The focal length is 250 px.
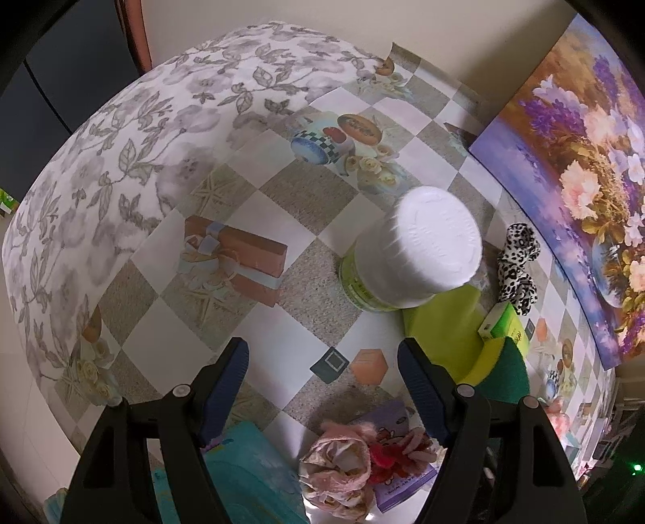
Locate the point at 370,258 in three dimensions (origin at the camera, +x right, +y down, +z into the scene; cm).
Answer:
(2.5, -0.9, 12.5)

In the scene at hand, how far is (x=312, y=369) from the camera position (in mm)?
177

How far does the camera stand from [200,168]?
0.200 m

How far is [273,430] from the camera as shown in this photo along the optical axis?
6.40 inches

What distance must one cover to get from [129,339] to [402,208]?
0.222m

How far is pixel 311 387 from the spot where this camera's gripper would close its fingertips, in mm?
66

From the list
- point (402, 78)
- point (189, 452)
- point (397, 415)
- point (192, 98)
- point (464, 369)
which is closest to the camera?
point (189, 452)

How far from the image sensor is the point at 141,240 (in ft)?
0.581

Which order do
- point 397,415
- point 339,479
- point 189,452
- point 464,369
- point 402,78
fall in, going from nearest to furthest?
point 189,452 → point 339,479 → point 397,415 → point 464,369 → point 402,78

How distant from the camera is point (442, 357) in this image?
191 millimetres

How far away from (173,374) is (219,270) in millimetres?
93

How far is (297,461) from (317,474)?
24 mm

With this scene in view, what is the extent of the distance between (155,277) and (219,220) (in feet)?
0.243

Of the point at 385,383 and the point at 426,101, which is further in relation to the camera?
the point at 426,101

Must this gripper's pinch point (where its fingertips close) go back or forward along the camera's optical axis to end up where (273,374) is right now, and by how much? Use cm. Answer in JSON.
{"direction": "forward", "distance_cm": 4.2}

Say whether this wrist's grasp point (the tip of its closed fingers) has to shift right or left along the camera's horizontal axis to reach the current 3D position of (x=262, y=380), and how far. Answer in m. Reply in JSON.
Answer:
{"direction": "left", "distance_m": 0.044}

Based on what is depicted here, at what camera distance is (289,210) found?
203mm

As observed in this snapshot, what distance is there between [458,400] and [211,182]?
0.235 m

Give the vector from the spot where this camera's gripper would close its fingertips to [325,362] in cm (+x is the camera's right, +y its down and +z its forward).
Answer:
(0.3, 3.0, 4.9)

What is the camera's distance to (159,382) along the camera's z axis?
0.510ft

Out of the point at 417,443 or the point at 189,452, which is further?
the point at 417,443

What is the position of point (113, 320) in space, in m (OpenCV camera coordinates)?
(-0.184, 0.038, 0.158)

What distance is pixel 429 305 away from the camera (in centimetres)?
19.9

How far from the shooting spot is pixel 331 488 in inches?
5.00

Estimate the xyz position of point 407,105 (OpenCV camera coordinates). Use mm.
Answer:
(118, -235, 264)

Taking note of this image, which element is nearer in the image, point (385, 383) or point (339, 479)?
point (339, 479)
